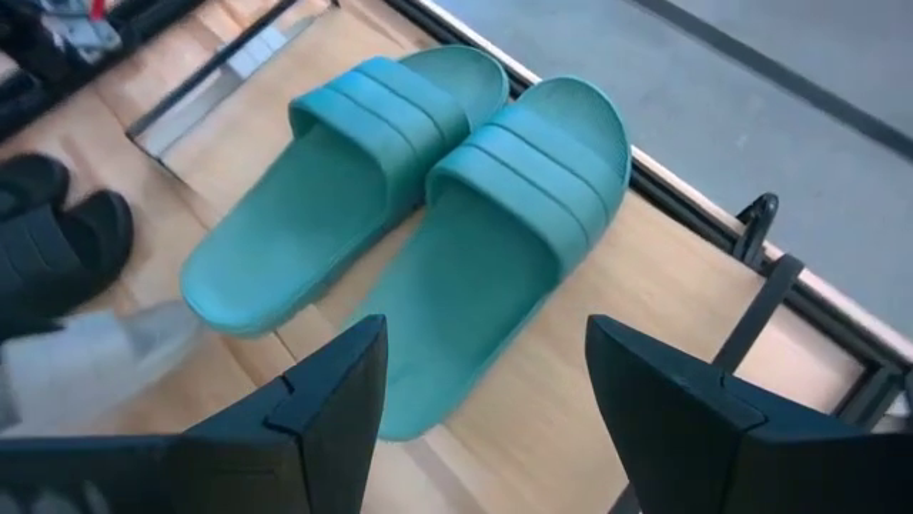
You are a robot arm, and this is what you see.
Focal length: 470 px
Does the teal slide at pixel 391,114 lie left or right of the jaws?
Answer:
Pretty sure it's left.
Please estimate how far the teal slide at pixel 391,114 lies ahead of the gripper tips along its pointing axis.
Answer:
19.6 cm ahead.
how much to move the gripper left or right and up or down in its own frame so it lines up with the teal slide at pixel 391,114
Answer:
It's 4.9 cm to the left and 3.8 cm up in the gripper's frame.
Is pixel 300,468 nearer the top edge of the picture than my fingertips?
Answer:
No.
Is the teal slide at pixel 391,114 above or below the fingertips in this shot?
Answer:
In the shot, the teal slide at pixel 391,114 is above the fingertips.
